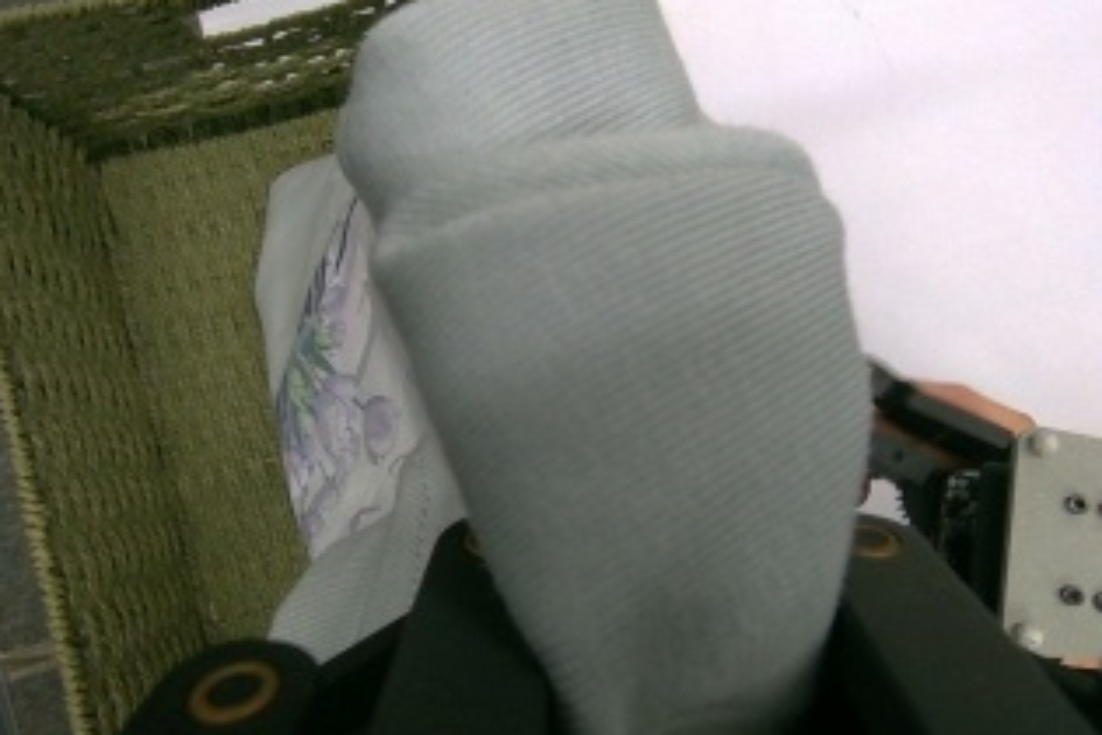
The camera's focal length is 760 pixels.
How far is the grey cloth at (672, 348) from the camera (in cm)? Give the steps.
True size ≈ 3.7 cm
Endpoints: (442, 436), (844, 284)
Apparent size = √((844 − 442)² + (436 − 284)²) = 430 px
Distance = focal length × true size ÷ apparent size = 760 × 3.7 ÷ 430 = 6.5 cm
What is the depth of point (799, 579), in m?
0.066
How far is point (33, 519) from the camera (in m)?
0.281
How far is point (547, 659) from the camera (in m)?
0.065
